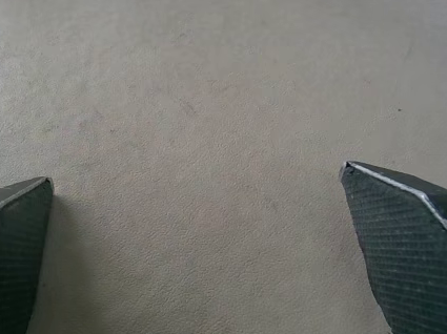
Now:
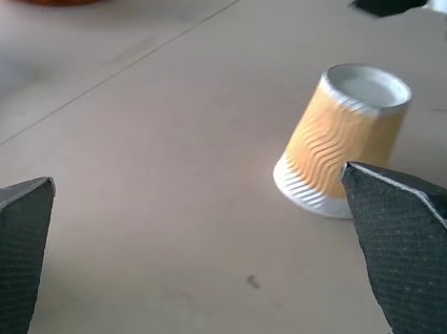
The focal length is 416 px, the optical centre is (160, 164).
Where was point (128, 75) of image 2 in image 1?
out of view
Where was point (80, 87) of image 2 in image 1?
out of view
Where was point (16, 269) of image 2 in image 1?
on the gripper
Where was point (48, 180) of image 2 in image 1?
on the gripper
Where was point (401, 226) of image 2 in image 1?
on the gripper
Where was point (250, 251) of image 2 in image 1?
out of view
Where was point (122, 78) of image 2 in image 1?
out of view
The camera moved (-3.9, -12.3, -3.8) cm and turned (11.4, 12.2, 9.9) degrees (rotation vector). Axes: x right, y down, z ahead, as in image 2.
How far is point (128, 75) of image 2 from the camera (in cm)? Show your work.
In image 1: out of view, so can't triangulate
Estimated depth ≈ 41.2 cm
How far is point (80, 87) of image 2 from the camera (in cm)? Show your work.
In image 1: out of view, so can't triangulate
Estimated depth ≈ 39.1 cm
